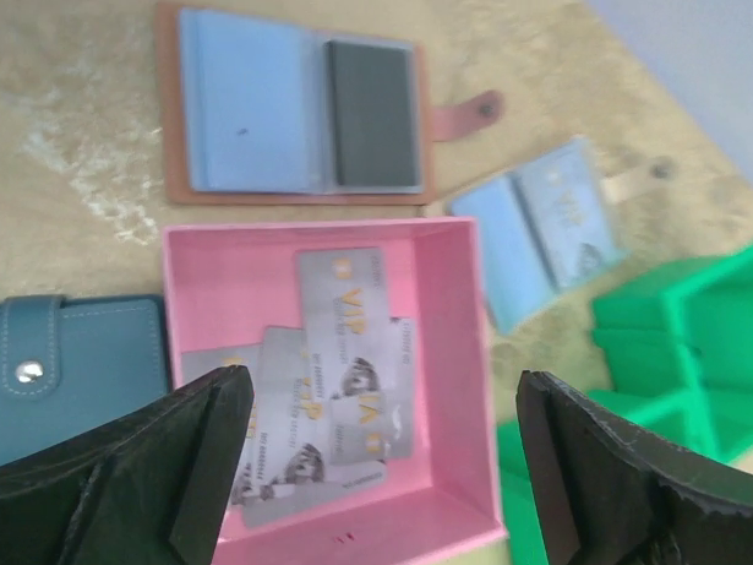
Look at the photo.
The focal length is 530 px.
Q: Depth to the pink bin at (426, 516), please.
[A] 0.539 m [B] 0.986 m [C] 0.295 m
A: [C]
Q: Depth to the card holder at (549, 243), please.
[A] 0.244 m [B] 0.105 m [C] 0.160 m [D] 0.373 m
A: [D]
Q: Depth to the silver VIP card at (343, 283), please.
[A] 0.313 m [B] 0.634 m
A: [A]
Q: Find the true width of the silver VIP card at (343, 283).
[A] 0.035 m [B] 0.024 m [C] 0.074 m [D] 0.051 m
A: [D]
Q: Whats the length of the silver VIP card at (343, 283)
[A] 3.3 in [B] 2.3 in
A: [A]
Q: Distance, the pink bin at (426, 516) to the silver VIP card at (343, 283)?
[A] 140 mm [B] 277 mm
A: [A]
